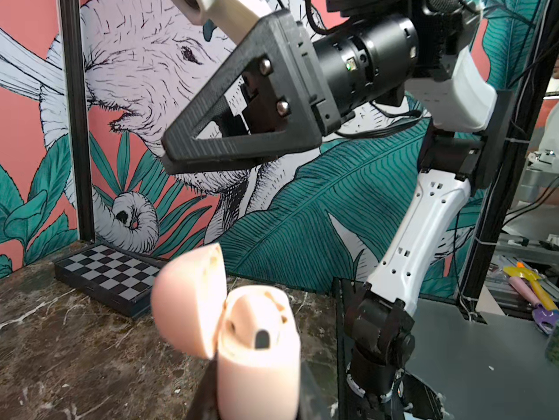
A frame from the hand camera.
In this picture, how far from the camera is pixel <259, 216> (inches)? 30.2 in, roughly.
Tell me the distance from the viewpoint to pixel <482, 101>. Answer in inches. Maybe 15.0 in.
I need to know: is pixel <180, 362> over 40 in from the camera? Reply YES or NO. NO
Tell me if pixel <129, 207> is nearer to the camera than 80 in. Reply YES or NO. YES
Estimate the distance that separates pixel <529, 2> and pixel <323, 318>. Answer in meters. The distance is about 0.674 m.
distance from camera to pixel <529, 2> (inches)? Estimated at 22.9 in.
